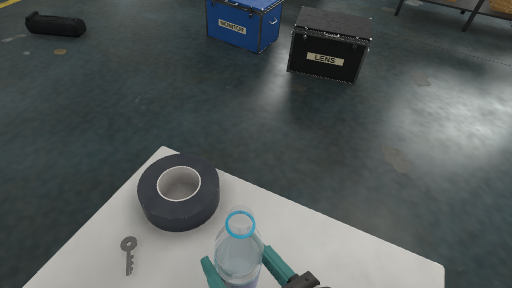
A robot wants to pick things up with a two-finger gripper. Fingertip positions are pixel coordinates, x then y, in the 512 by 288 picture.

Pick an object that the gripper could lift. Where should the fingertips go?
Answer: [[134, 203], [167, 195]]

